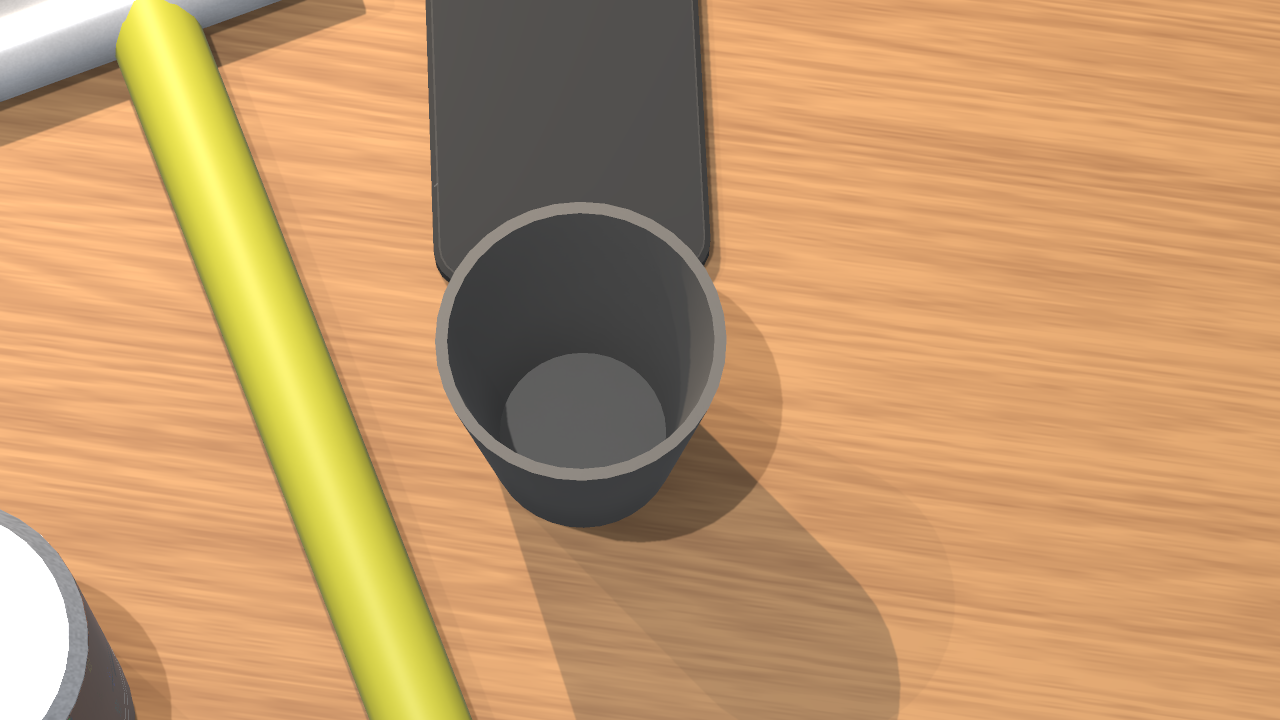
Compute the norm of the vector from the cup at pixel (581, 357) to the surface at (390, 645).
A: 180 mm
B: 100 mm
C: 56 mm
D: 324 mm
B
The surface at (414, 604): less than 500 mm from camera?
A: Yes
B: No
B
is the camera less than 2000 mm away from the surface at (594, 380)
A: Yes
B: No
A
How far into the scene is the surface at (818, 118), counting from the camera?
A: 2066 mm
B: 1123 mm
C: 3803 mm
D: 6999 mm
B
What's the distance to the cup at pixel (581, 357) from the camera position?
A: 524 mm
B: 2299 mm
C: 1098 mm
C
